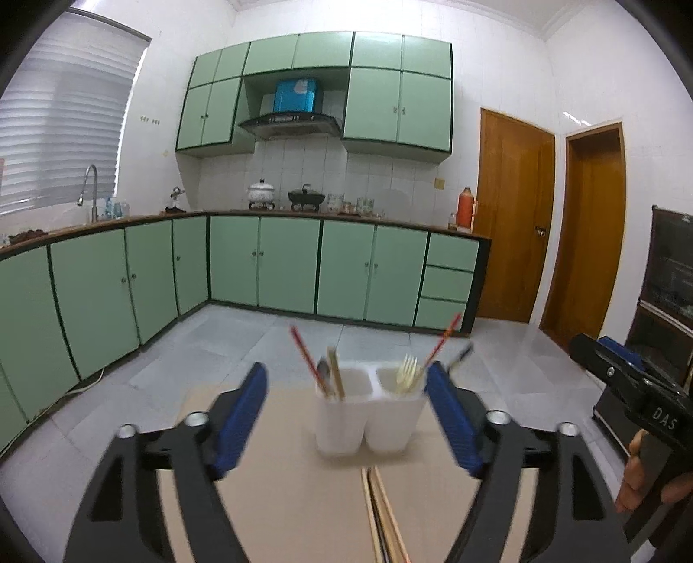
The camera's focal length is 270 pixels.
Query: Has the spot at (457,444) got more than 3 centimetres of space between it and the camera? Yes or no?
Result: Yes.
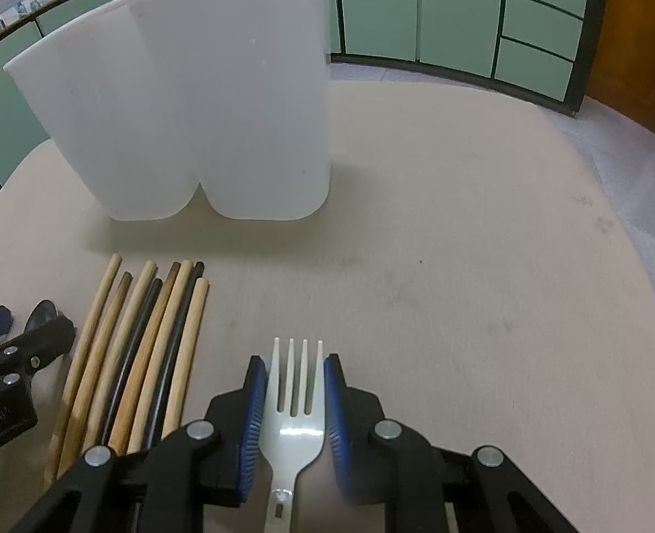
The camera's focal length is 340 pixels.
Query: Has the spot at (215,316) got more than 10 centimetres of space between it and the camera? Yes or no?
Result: Yes.
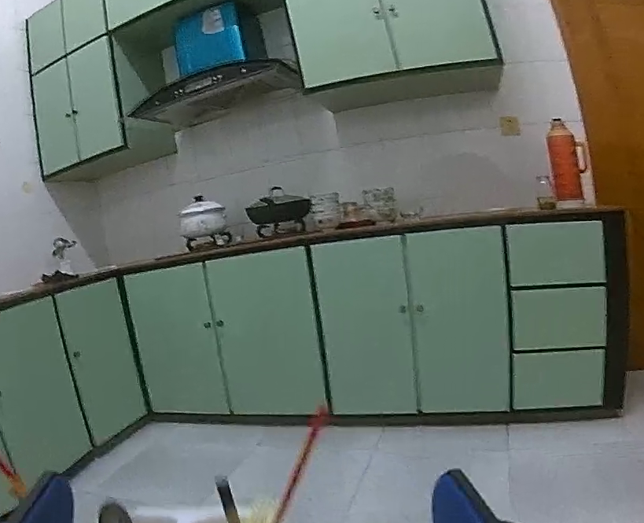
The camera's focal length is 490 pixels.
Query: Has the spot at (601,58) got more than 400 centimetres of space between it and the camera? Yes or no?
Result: No.
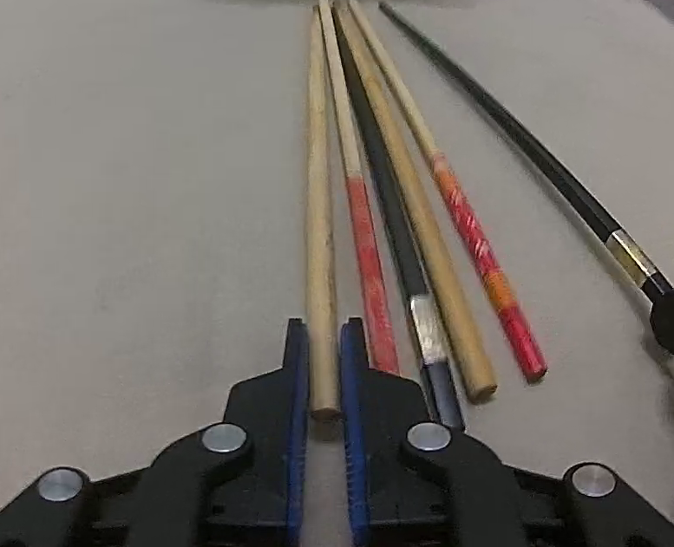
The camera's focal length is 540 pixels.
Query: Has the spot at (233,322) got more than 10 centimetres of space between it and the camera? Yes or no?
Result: Yes.
